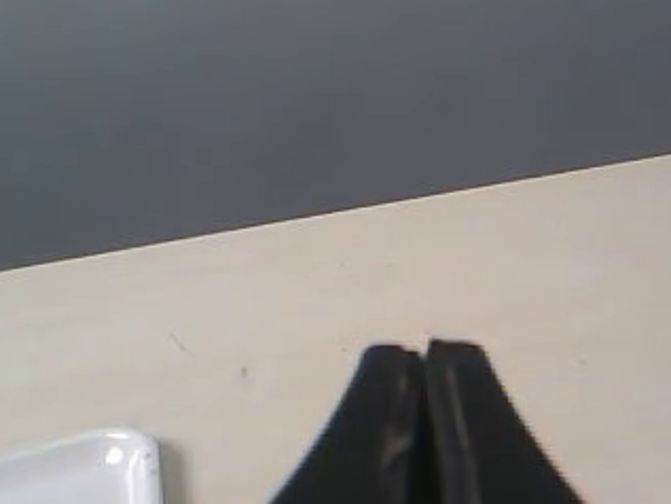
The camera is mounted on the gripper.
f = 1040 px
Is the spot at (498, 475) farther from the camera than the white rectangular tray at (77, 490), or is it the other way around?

That would be the white rectangular tray at (77, 490).

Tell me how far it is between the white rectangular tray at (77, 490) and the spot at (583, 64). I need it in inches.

approx 26.1in

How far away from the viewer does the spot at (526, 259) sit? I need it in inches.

Its depth is about 24.0in.

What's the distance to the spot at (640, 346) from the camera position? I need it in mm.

I'd estimate 513mm.

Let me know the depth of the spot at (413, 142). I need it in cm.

It's roughly 100.7cm from the lens.

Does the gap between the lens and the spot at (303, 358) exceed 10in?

yes

